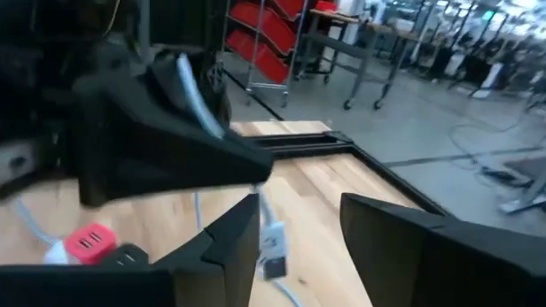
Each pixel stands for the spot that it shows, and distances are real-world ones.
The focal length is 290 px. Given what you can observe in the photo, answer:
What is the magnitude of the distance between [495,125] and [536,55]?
43.67 inches

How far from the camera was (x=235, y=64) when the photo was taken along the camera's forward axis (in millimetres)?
3801

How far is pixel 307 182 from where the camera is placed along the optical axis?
0.551 m

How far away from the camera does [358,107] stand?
140.25 inches

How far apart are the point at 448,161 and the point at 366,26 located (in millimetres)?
1661

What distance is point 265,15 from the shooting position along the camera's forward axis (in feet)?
8.808

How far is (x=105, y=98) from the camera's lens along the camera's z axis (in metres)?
0.110

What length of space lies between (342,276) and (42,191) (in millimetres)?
424

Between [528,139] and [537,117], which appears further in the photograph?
[537,117]

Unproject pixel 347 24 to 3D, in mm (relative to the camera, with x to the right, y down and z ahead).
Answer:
(885, -1549, 3445)

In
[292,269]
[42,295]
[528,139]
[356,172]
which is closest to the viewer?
[42,295]

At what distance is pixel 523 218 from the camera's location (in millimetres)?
2050

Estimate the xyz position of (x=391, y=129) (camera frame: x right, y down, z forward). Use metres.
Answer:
(1.267, -0.256, 3.089)

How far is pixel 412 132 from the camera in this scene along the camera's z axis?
316.0 cm

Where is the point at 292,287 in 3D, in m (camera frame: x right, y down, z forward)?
(0.023, 0.161, 0.341)

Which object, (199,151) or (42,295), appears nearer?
(42,295)

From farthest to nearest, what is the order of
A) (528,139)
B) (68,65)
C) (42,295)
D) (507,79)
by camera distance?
(507,79), (528,139), (68,65), (42,295)

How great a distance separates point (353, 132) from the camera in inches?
111.33

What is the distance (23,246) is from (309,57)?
13.133ft

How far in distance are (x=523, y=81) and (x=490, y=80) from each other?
0.375 meters

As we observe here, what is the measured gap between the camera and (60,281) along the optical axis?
0.035 meters

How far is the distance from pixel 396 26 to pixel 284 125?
307.8 cm

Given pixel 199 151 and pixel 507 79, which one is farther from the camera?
pixel 507 79
